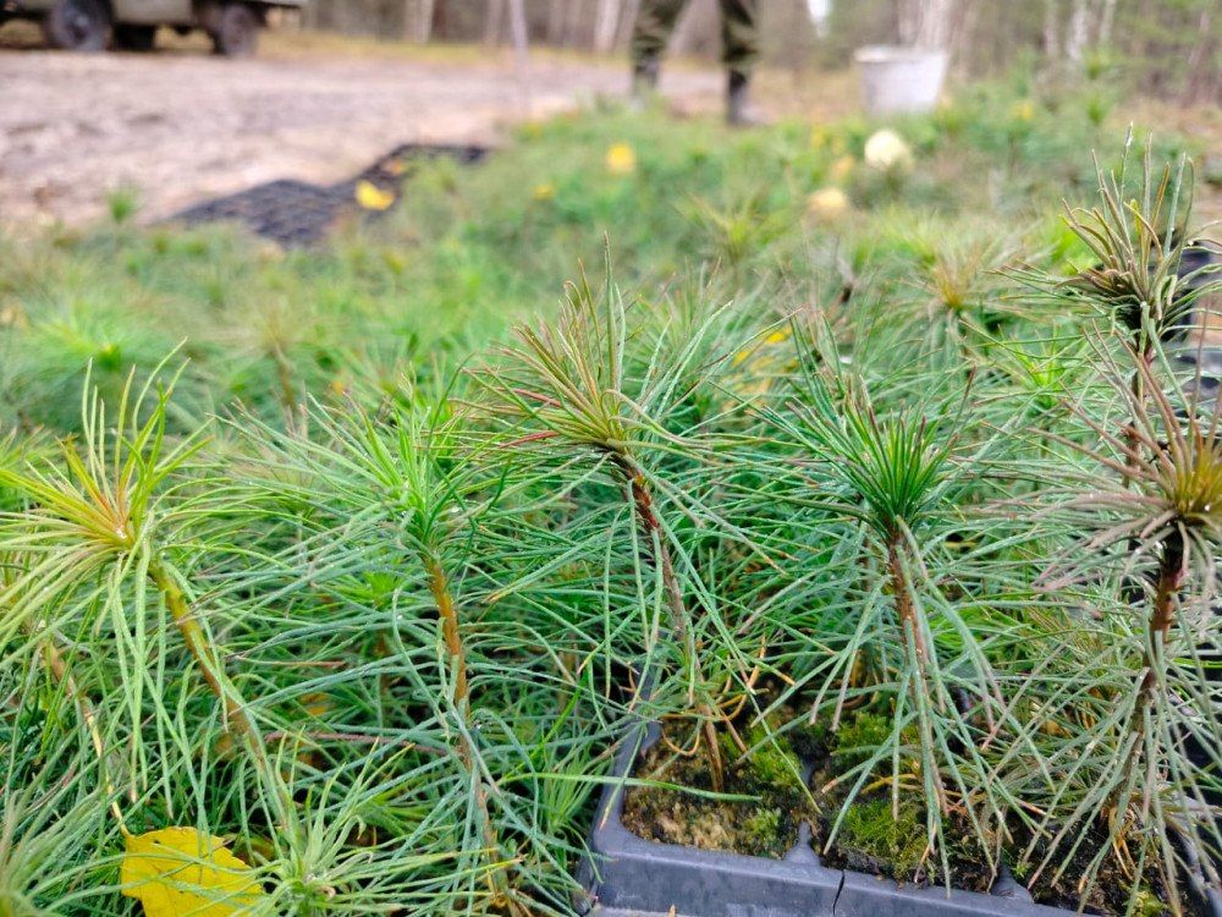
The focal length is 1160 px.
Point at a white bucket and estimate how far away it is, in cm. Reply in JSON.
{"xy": [900, 78], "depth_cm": 371.0}
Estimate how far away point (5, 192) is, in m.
2.321
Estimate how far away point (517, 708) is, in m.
0.734
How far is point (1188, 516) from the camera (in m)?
0.523
